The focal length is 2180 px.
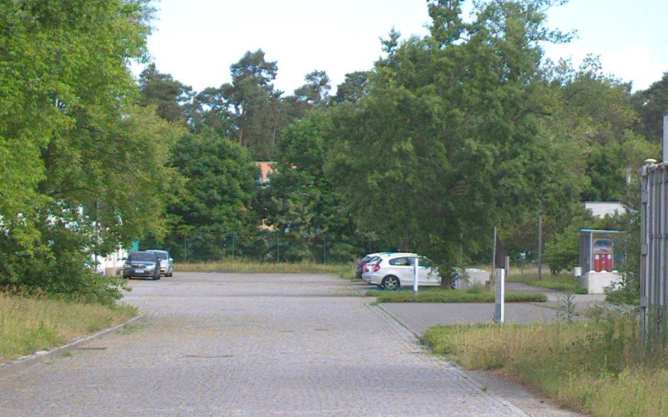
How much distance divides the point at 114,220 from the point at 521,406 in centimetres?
2808

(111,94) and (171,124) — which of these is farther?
(171,124)

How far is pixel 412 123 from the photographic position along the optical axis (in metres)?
75.1

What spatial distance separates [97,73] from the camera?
40.9 meters

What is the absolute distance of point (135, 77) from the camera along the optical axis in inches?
1635

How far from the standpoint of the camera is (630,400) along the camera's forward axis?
19.8 metres

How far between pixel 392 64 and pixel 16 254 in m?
32.7

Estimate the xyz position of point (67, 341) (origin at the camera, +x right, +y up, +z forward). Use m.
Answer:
(-4.12, -2.05, 33.78)

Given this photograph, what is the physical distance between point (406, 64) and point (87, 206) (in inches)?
1242

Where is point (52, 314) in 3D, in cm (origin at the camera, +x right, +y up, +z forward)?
(-506, -190, 3927)

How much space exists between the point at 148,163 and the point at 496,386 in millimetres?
24504

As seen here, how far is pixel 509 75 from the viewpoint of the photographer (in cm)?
7627

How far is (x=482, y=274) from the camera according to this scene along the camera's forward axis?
3045 inches

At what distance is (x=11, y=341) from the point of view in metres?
30.9

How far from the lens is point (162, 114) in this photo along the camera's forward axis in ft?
157

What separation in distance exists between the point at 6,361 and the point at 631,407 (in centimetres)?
1071

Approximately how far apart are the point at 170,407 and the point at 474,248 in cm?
5561

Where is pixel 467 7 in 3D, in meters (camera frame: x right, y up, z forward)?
(4.77, 7.12, 78.28)

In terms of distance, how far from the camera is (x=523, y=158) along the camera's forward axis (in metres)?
79.4
